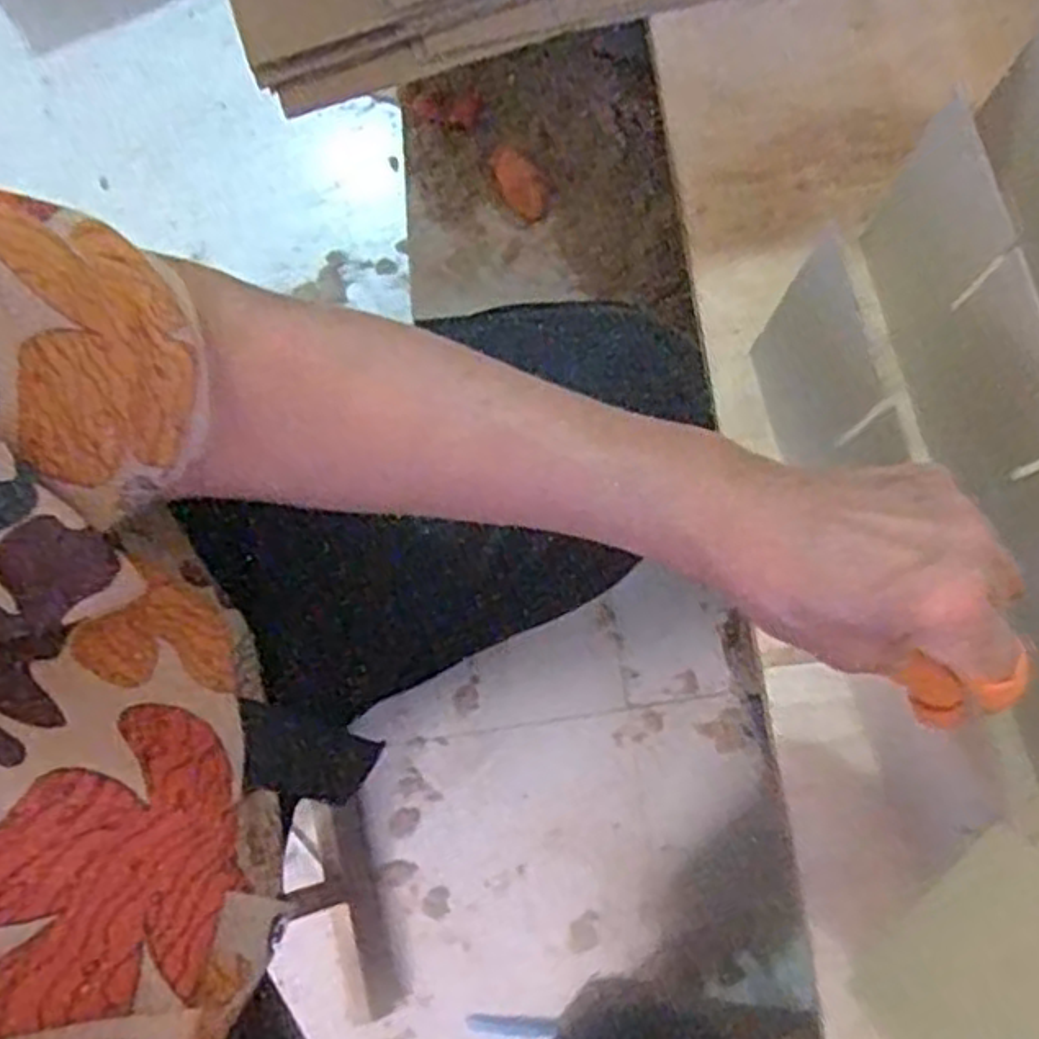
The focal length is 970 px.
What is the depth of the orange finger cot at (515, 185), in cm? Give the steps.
Edge pixels: (500, 146), (540, 221)
True span ≈ 5.3 cm
Apparent span = √((540 - 500)² + (221 - 146)²) = 85 px
Distance from the camera = focal length × true span / apparent span = 970 × 5.3 / 85 = 60.5 cm
